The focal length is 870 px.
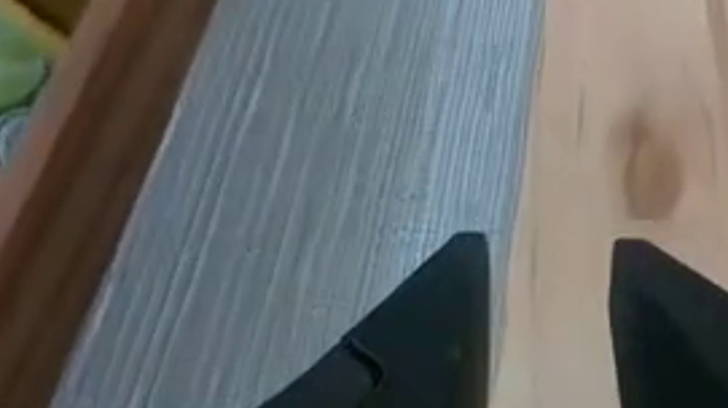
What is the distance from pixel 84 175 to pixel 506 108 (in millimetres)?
116

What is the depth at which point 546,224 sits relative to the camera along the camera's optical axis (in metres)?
0.237

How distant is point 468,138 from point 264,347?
0.265ft

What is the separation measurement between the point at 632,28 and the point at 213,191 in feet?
0.449

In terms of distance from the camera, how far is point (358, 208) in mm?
244

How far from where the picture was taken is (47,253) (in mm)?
213

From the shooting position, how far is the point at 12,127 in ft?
0.743

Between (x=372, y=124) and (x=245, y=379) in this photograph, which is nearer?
(x=245, y=379)

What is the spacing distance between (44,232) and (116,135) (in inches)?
1.34

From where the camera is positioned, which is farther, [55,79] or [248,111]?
[248,111]

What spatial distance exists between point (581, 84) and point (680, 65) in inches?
1.28

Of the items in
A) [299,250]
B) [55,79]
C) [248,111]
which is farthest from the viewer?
[248,111]

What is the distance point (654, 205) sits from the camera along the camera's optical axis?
237mm

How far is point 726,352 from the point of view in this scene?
71 millimetres

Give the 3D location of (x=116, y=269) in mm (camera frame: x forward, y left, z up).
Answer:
(241, 64, -17)

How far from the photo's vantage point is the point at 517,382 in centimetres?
21.9

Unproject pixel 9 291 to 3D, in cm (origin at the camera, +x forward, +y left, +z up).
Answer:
(20.1, 7.5, -1.8)

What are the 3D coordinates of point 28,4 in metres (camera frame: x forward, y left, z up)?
(0.235, 0.086, 0.052)

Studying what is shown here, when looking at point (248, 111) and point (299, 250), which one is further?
point (248, 111)

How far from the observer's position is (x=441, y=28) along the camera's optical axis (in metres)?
0.269

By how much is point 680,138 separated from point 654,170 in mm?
14

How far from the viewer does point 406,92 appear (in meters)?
0.260

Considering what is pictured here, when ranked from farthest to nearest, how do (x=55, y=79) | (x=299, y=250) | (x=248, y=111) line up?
1. (x=248, y=111)
2. (x=299, y=250)
3. (x=55, y=79)
